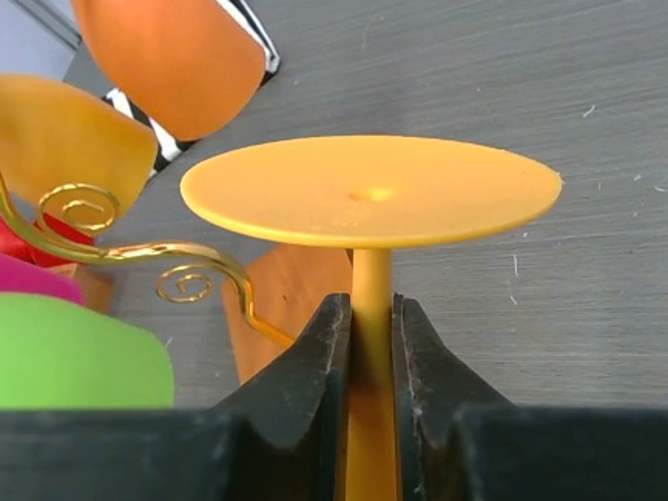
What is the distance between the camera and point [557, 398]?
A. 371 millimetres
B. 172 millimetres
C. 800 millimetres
A. 371 millimetres
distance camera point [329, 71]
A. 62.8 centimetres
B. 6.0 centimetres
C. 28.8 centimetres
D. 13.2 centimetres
A. 62.8 centimetres
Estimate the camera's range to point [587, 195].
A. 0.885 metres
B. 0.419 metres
B. 0.419 metres
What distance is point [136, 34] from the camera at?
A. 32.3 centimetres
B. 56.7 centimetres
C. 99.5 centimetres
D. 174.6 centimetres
A. 32.3 centimetres
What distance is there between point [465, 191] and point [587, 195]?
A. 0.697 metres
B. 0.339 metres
B. 0.339 metres
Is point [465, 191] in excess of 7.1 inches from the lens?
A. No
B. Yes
A. No
